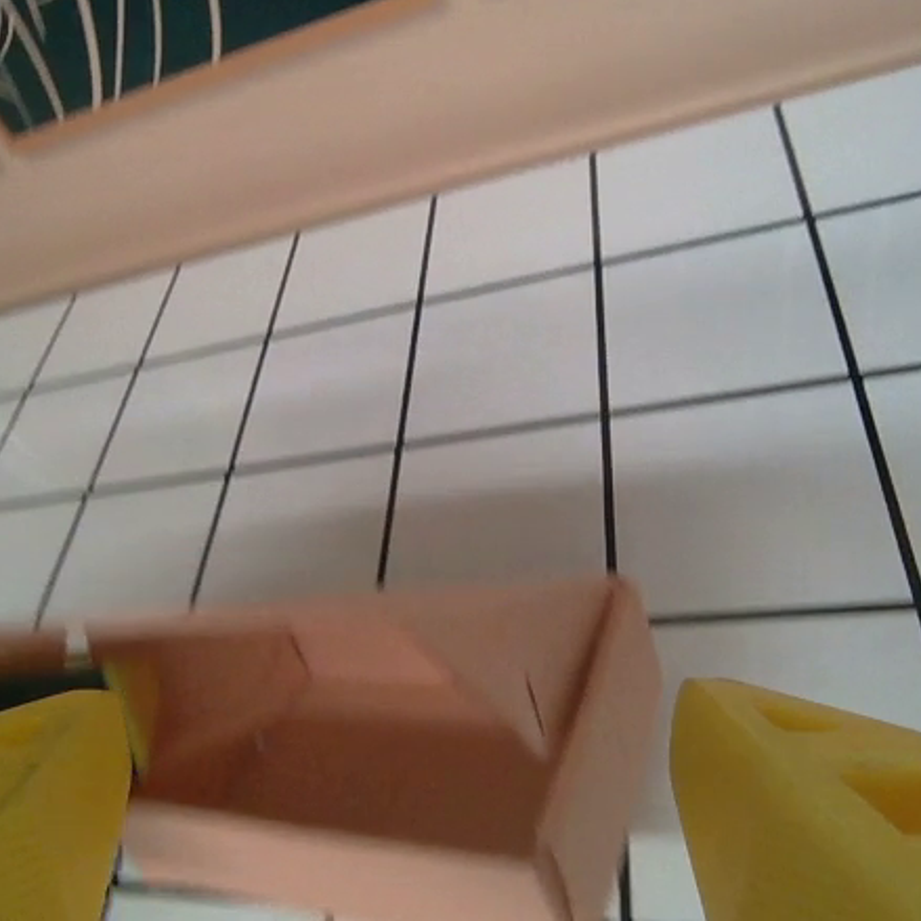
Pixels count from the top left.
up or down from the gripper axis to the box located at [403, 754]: down
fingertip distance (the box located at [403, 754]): 0.217 m
